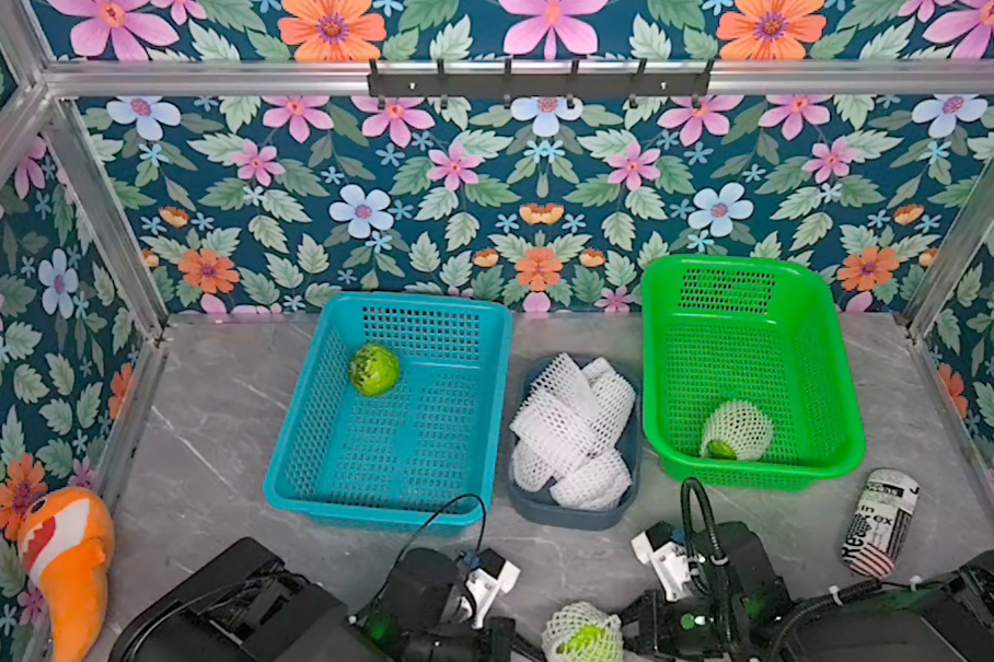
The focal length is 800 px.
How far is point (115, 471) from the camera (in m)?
1.094
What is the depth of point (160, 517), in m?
1.016
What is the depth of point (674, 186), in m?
1.091
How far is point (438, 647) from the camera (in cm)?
80.0
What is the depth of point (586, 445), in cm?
102.7
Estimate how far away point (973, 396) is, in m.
1.140
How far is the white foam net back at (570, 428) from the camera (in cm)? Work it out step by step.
Endpoints: (569, 501), (572, 354)
Physical size ≈ 19.7 cm
Size in pixels = √((572 - 569)² + (501 - 354)²) = 147 px
Distance = focal length × physical size / size in pixels = 800 × 19.7 / 147 = 107.2 cm
